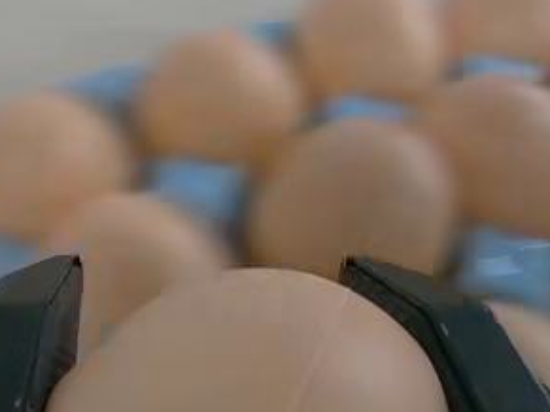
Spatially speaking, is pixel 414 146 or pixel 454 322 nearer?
pixel 454 322

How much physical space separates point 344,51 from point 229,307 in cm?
12.7

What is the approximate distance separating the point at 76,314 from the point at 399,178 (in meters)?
0.082

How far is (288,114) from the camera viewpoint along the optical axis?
172 millimetres

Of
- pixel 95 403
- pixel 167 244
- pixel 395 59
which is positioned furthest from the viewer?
pixel 395 59

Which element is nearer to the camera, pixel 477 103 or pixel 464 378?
pixel 464 378

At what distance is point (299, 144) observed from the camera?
0.156 m

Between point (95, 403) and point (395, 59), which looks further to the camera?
point (395, 59)

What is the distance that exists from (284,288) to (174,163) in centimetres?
9.2

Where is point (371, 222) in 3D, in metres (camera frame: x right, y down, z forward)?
(0.018, 0.003, 0.145)

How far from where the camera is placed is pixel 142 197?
6.08 inches

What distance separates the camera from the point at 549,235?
162 mm

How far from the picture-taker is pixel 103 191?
152mm

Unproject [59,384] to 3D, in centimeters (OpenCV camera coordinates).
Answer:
(-2.1, 1.7, 7.0)

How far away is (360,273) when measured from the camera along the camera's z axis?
0.349ft

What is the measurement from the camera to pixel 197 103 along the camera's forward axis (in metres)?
0.164

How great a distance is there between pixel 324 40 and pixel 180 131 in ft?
0.160

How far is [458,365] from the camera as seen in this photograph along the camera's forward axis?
73mm

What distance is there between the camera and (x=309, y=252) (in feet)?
0.472

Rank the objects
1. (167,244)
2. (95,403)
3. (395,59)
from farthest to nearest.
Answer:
(395,59) → (167,244) → (95,403)

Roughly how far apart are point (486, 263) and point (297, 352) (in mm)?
95

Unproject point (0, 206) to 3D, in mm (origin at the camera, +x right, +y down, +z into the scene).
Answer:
(-56, 0, 146)

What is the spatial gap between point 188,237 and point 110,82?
0.173 ft
